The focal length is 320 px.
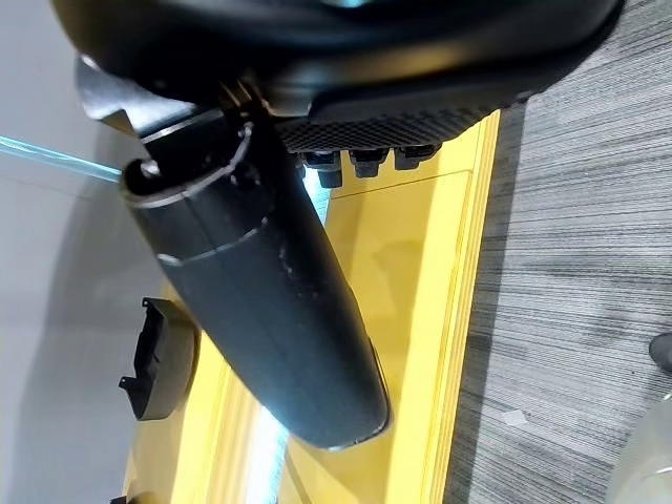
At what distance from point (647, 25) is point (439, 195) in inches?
18.64

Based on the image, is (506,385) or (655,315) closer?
(655,315)

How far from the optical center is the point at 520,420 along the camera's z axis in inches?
23.62

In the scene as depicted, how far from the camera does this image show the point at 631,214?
53.2 cm

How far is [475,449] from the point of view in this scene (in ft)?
2.145

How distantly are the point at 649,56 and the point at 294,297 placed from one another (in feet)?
2.692

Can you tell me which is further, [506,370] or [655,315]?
[506,370]

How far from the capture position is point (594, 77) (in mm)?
606

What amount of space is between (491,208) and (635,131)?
262 millimetres

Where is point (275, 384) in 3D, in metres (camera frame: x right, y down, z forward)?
(-0.014, 0.027, 0.071)

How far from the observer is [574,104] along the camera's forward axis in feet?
2.056

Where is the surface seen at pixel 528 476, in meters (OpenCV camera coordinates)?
(0.347, 0.388, 0.572)

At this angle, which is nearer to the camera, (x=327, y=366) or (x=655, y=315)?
(x=327, y=366)

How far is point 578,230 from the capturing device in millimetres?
586

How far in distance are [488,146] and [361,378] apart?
59.6 cm

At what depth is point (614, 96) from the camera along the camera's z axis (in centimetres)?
57.6

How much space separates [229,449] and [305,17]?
1.241ft

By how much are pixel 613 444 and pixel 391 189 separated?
581 millimetres

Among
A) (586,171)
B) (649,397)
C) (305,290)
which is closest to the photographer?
(305,290)

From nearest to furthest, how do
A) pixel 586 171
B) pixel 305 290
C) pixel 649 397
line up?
pixel 305 290, pixel 649 397, pixel 586 171

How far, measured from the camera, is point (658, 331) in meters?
0.481

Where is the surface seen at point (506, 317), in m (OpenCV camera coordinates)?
(0.350, 0.115, 0.653)

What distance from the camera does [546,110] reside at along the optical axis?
2.187 ft
